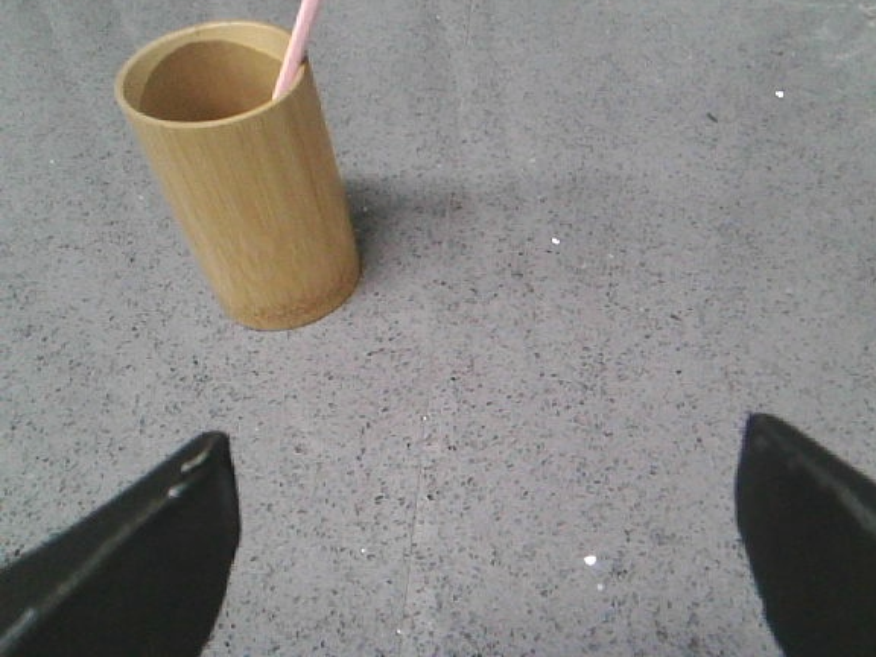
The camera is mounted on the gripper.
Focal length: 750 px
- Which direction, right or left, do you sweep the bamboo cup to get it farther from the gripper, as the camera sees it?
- Left.
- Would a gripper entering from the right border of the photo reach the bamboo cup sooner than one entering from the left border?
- No.
